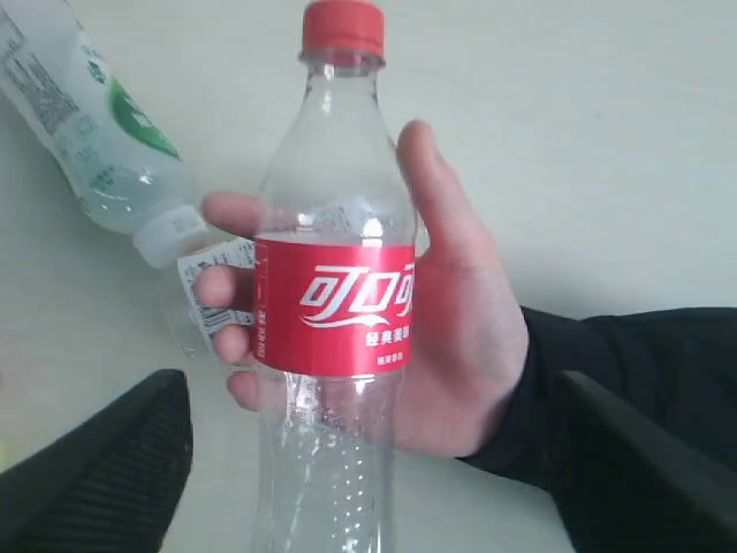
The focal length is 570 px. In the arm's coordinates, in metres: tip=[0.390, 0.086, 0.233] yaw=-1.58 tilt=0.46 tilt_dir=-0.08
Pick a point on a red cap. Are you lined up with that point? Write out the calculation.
Red cap: at (336, 23)
Where the gripper would land: (361, 380)
Offset right in the image ≈ -0.010 m
Offset up in the image ≈ 0.110 m
Image right, in the arm's axes = (cos(yaw), sin(yaw)) = (cos(-1.58), sin(-1.58)) = (-0.009, -1.000)
Image up, in the arm's axes = (-sin(yaw), cos(yaw)) = (1.000, -0.009)
Move = offset right · image right + offset up · image up = -0.010 · (-0.009, -1.000) + 0.110 · (1.000, -0.009) = (0.110, 0.009) m
Goal = tip + move = (0.390, 0.086) + (0.110, 0.009) = (0.500, 0.095) m
Distance to move = √(0.110² + 0.009²) = 0.110 m
Lined up (within 0.02 m)? 0.110 ≥ 0.02, so no
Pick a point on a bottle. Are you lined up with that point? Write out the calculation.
Bottle: at (334, 281)
Where the gripper would land: (361, 380)
Offset right in the image ≈ -0.009 m
Offset up in the image ≈ 0.030 m
Image right, in the arm's axes = (cos(yaw), sin(yaw)) = (cos(-1.58), sin(-1.58)) = (-0.009, -1.000)
Image up, in the arm's axes = (-sin(yaw), cos(yaw)) = (1.000, -0.009)
Move = offset right · image right + offset up · image up = -0.009 · (-0.009, -1.000) + 0.030 · (1.000, -0.009) = (0.030, 0.009) m
Goal = tip + move = (0.390, 0.086) + (0.030, 0.009) = (0.420, 0.095) m
Distance to move = √(0.030² + 0.009²) = 0.031 m
Lined up (within 0.02 m)? 0.031 ≥ 0.02, so no
